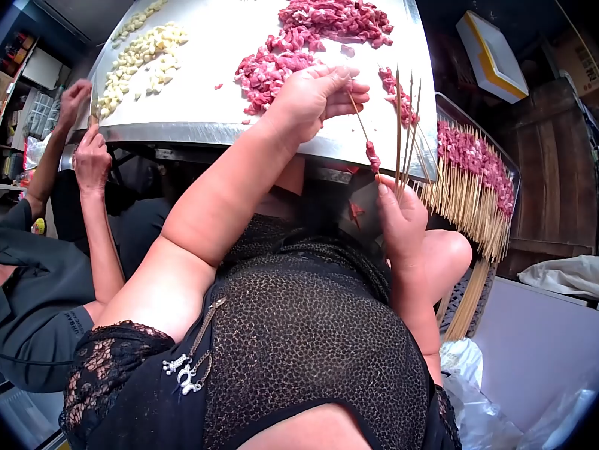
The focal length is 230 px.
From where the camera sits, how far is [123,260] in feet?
1.149

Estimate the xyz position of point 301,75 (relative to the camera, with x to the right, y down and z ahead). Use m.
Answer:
(0.003, -0.173, 0.228)

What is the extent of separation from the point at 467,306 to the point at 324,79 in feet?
2.689

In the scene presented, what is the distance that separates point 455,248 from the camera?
38.8 cm

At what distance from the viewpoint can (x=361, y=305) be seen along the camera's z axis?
0.827 ft

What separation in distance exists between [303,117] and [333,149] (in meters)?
0.117

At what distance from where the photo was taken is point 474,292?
0.611m

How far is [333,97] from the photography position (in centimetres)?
26.3

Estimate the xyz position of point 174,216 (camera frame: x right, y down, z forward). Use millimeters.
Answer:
(-151, -9, 251)

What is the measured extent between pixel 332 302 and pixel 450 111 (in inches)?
30.52

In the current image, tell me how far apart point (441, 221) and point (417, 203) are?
1.076ft

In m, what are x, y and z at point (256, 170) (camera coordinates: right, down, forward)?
(-0.048, -0.060, 0.249)

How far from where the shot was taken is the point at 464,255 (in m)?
0.386

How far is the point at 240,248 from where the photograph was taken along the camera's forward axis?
1.305ft

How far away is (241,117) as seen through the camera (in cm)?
33.4

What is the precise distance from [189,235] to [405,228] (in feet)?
0.867

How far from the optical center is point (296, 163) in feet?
1.350
